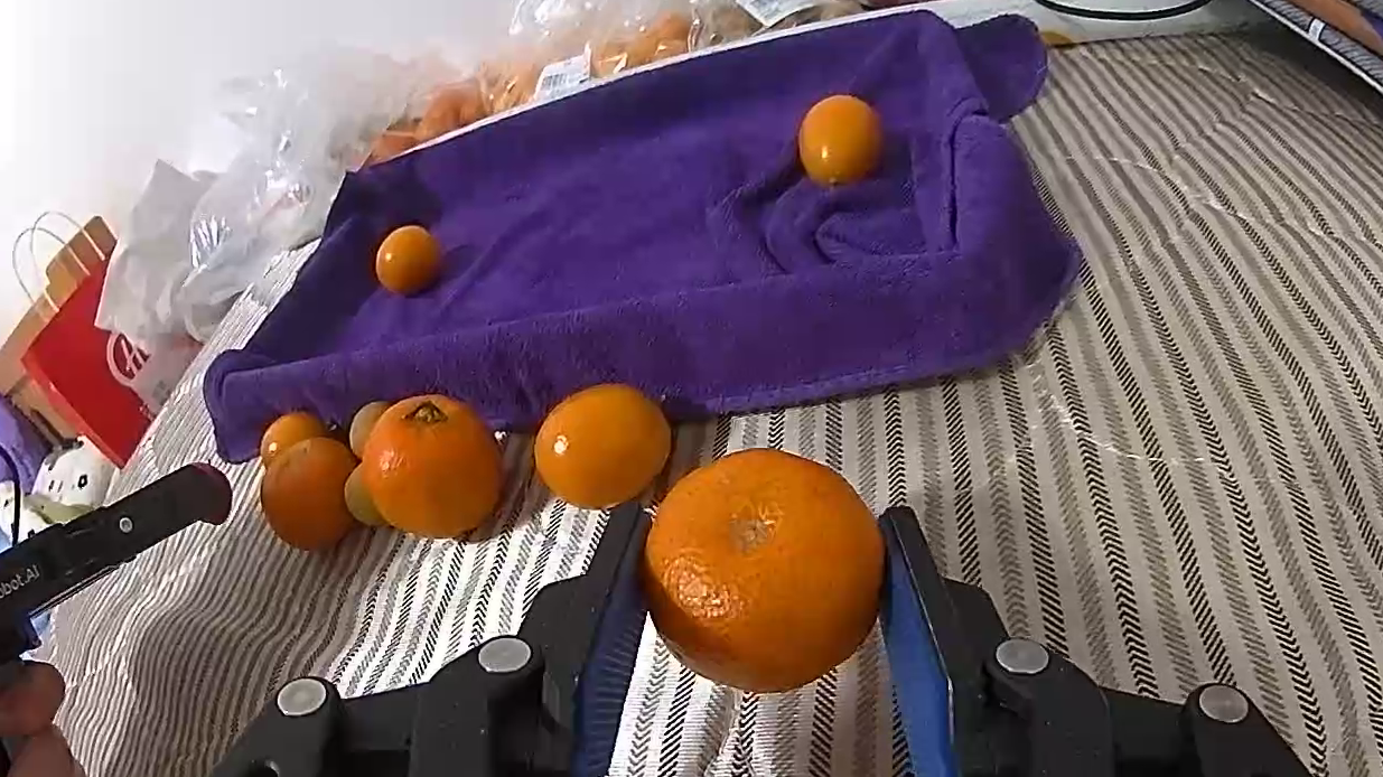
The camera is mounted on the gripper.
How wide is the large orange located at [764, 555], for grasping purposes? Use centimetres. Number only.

3.7

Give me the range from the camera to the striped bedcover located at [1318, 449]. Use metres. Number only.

0.125

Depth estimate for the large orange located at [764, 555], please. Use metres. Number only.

0.098

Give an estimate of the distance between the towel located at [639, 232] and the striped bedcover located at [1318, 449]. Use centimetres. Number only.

25.3

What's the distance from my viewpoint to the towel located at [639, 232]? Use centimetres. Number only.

28.1

